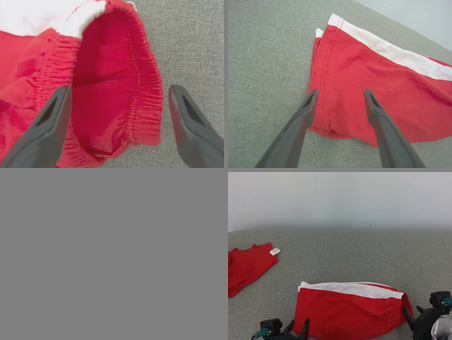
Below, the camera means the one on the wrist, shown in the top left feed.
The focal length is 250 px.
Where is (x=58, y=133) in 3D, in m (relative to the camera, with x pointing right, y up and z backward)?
(-0.019, -0.017, -0.088)

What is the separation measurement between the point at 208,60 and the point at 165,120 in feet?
0.16

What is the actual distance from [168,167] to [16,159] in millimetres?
102

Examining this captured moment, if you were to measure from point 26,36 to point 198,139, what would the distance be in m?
0.14

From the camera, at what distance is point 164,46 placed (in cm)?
16.5

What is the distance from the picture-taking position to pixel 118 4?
0.12 m

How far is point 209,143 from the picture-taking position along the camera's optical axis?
75 mm

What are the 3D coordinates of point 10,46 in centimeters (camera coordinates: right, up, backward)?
(-7.1, 2.7, -17.2)

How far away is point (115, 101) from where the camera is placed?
14.0 centimetres

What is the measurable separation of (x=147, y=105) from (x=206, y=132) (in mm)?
56

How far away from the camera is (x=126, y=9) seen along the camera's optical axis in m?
0.12

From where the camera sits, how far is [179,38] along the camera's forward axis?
0.16 metres

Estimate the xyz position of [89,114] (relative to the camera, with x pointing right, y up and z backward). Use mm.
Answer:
(-12, -18, -142)

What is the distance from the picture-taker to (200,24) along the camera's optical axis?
163 millimetres

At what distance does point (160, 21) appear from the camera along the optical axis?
0.17 metres

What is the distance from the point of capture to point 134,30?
0.12 m
